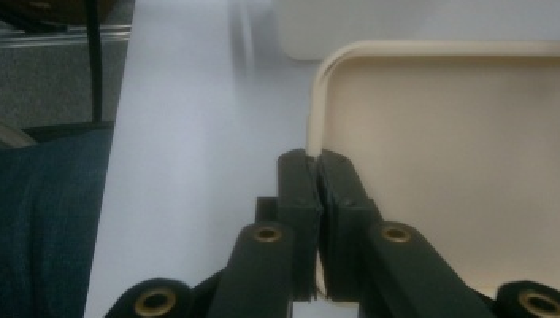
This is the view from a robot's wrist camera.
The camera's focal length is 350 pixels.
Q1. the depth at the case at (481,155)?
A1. Depth: 14.0 centimetres.

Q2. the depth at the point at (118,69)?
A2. Depth: 109.4 centimetres.

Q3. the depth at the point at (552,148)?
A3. Depth: 14.1 centimetres.

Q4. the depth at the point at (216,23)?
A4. Depth: 29.4 centimetres.

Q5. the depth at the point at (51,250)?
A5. Depth: 23.7 centimetres.

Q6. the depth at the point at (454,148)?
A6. Depth: 13.9 centimetres.

